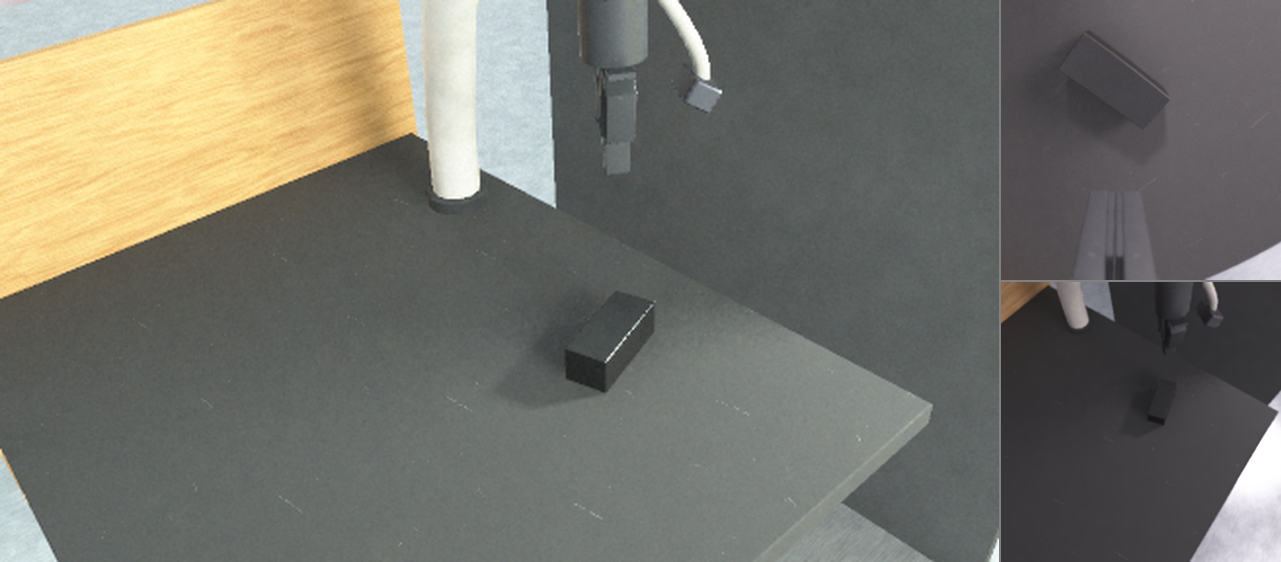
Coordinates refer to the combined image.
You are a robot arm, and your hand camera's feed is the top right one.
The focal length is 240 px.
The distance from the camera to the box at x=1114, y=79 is 10.0 in.
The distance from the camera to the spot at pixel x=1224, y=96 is 12.7 in.
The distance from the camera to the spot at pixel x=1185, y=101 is 12.7 in.
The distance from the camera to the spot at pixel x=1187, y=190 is 15.8 in.
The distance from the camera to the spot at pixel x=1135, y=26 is 10.6 in.
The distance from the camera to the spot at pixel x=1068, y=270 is 19.8 in.
